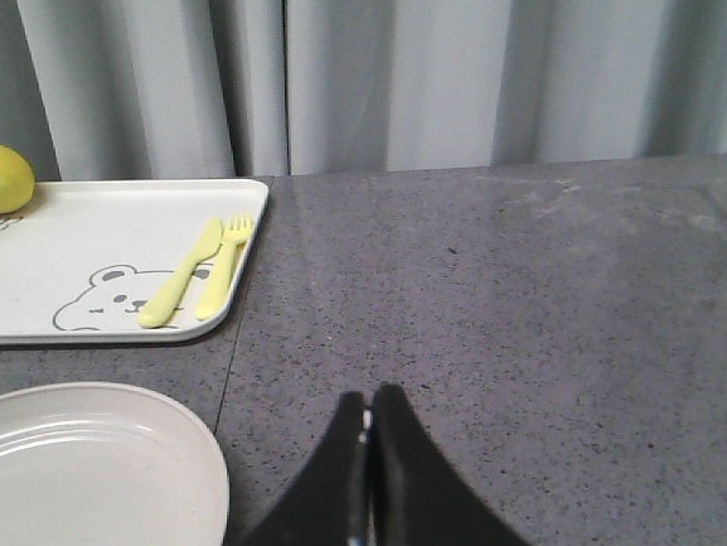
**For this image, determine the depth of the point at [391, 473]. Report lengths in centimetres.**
About 8.4 centimetres.

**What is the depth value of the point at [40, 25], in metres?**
About 0.604 metres.

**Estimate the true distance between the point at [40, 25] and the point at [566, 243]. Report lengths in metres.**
About 0.535 metres.

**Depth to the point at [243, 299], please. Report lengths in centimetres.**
About 47.2 centimetres.

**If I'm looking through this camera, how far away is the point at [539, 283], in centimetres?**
About 47.8 centimetres.

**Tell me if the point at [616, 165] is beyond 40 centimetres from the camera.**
Yes.

